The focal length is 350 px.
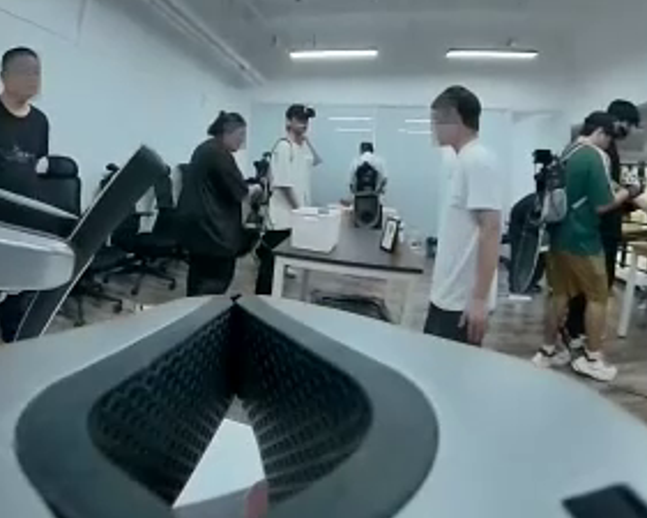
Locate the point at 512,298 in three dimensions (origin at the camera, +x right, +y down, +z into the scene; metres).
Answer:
(2.014, 0.500, 3.850)

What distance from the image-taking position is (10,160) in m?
1.068

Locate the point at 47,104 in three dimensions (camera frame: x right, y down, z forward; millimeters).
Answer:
(-2144, -1070, 1978)

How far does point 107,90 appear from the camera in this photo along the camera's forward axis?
2565 millimetres

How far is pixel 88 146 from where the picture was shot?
254.3cm

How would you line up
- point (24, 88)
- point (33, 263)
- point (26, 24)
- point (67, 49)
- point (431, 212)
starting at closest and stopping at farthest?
point (33, 263) < point (24, 88) < point (26, 24) < point (67, 49) < point (431, 212)

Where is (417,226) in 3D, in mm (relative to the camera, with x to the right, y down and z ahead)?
(1497, -465, 5702)

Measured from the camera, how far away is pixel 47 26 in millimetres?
1706

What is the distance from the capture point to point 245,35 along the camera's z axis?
4.726 metres

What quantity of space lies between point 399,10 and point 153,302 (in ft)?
15.630

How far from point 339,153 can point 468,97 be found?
14.222ft

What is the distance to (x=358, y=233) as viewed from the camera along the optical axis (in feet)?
9.115

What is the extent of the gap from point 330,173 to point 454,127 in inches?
170.44

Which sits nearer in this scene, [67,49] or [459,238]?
[459,238]

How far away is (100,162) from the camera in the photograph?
2747mm

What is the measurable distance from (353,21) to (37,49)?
4454 mm

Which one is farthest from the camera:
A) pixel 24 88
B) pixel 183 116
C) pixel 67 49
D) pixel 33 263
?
pixel 183 116

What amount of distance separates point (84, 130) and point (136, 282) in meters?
1.547

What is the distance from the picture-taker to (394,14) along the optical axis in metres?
4.176

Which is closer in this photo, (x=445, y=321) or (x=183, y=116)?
(x=445, y=321)

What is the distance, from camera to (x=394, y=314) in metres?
3.291

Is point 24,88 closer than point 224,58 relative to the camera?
Yes

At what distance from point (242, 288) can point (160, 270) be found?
0.994 metres
